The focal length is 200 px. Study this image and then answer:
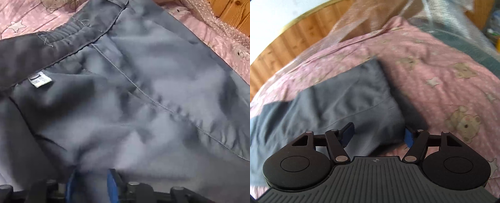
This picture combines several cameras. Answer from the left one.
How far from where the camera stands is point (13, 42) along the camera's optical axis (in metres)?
0.167

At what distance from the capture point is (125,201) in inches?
3.55

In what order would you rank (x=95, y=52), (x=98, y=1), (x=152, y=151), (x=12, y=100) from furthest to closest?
(x=98, y=1) > (x=95, y=52) > (x=152, y=151) > (x=12, y=100)

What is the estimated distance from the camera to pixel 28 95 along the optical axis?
6.22 inches

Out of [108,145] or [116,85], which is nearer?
[108,145]

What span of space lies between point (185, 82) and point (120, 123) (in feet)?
0.365

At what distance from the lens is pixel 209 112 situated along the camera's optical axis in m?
0.219

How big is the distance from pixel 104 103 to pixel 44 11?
190 mm

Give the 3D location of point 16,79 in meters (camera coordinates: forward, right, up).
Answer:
(0.157, -0.092, 0.022)

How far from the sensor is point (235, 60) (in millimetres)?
387

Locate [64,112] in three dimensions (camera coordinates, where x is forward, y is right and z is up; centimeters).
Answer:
(17.1, -5.2, -0.9)

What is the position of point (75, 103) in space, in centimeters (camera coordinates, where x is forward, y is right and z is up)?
(17.9, -4.4, -0.1)

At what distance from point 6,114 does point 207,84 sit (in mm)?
233

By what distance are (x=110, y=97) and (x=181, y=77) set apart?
0.107m

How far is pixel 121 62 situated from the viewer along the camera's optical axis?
0.776 feet

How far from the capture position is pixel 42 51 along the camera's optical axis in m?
0.190

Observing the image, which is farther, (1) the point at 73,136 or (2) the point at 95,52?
(2) the point at 95,52

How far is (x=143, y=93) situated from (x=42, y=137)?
0.117m

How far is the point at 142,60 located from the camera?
0.253 m

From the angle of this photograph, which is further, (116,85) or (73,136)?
(116,85)

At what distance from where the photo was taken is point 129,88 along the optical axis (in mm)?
219

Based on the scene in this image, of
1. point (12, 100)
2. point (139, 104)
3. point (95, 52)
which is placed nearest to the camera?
point (12, 100)

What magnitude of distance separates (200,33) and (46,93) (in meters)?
0.348
